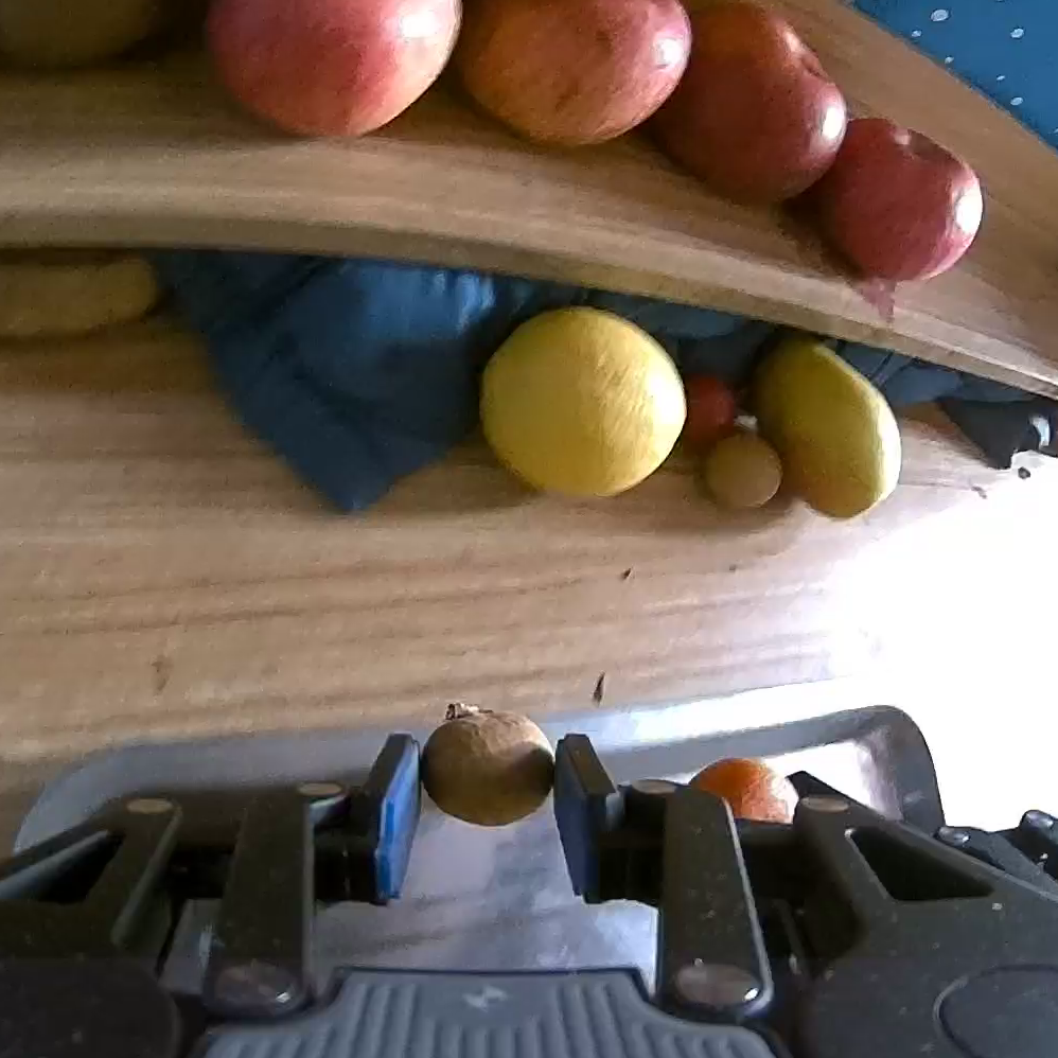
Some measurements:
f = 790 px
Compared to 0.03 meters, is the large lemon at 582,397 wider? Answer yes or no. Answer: yes
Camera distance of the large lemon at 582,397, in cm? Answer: Looks like 21.0 centimeters.
